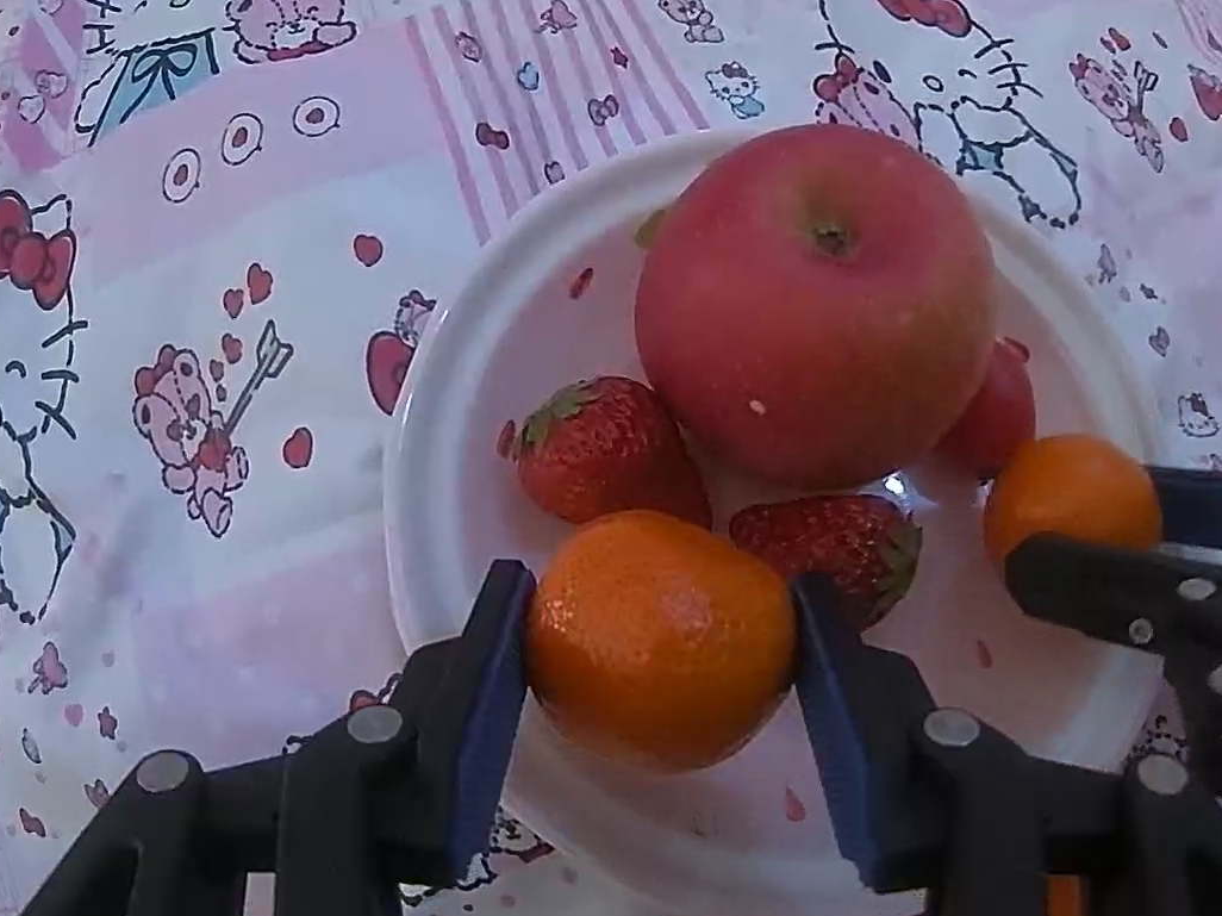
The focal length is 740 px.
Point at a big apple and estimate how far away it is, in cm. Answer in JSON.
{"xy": [815, 285], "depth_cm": 13.0}
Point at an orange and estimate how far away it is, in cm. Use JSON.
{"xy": [662, 635], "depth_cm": 10.0}
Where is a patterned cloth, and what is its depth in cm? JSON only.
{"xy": [206, 75], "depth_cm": 18.9}
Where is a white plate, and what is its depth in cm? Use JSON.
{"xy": [735, 839], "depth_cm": 13.6}
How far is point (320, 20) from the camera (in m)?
0.202
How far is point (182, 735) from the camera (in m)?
0.130
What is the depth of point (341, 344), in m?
0.167
